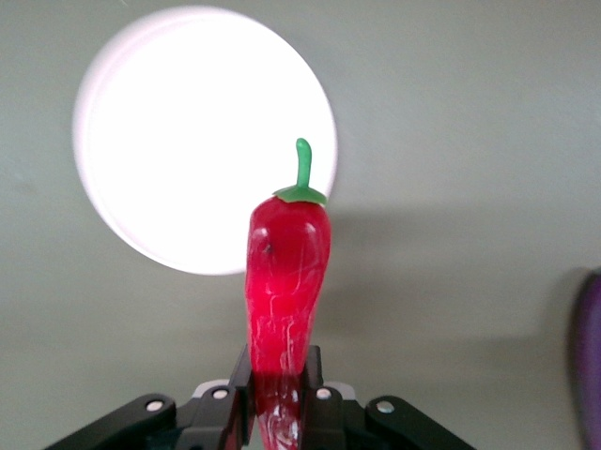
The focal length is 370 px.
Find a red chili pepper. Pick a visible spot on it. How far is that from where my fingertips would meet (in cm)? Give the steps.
Where the fingertips would meet: pixel (280, 366), depth ~ 16.4 cm
Red chili pepper: pixel (288, 234), depth ~ 10.3 cm
Ahead = object depth - fingertip depth = 10.3 - 16.4 = -6.1 cm
Right of the fingertips ~ 0.6 cm
Down from the fingertips ~ -6.1 cm
Distance = sqrt(ahead**2 + right**2 + down**2) = sqrt((-6.1)**2 + 0.6**2 + (-6.1)**2) = 8.6 cm
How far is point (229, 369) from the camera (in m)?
0.330
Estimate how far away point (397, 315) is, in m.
0.318
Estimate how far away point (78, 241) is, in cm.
31.8
